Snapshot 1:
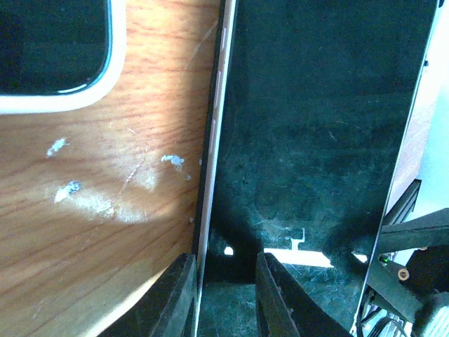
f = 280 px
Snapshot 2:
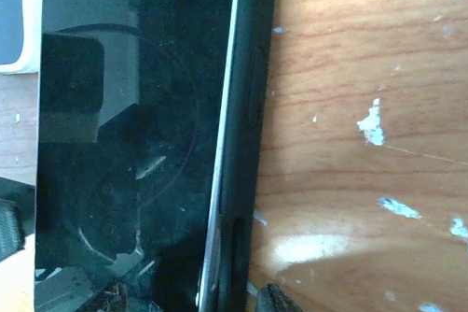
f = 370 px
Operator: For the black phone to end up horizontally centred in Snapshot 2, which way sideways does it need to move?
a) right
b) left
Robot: a
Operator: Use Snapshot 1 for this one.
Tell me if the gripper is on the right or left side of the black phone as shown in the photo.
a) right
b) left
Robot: b
